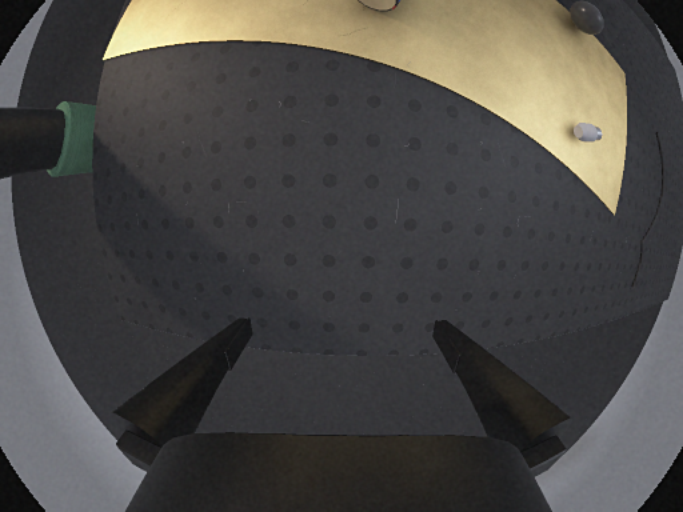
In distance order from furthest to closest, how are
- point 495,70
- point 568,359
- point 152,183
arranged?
1. point 568,359
2. point 152,183
3. point 495,70

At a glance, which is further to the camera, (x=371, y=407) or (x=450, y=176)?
(x=371, y=407)

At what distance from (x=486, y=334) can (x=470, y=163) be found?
0.14 metres

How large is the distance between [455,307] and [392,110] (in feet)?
0.49

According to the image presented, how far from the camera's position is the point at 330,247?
0.533 ft

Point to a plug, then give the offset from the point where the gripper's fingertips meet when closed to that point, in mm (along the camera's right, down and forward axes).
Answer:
(584, 134), offset (200, -131, 14)

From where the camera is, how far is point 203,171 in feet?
0.48

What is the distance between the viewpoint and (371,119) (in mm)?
136

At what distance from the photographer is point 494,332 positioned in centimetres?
18.2

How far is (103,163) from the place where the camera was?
0.14m

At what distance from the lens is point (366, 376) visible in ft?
4.00

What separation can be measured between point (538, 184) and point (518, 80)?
0.08 meters

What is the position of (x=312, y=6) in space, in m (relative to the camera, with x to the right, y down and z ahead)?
(-0.020, -0.178, 0.106)

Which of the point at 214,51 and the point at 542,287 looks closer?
the point at 214,51

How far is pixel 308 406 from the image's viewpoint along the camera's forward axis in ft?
4.32

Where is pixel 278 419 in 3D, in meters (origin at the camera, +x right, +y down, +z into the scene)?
(-0.440, 1.134, 1.386)

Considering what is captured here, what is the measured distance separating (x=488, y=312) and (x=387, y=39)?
223mm

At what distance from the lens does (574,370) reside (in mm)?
1278
